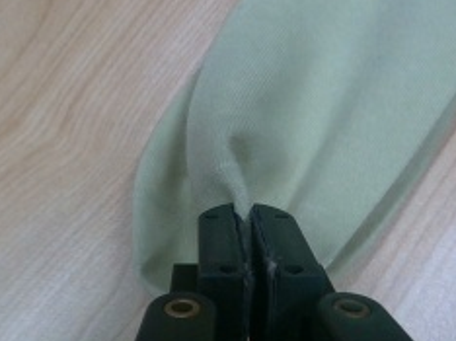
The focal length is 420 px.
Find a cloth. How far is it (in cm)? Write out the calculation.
Position in the image: (301, 127)
Edges: (218, 35), (411, 184)
Apparent span = sqrt((411 - 218)^2 + (184 - 35)^2) = 244 px
Actual span: about 7.9 cm
Depth = focal length * actual span / apparent span = 420 * 7.9 / 244 = 13.6 cm
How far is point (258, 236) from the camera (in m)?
0.093
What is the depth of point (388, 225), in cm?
12.9
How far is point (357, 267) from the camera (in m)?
0.123
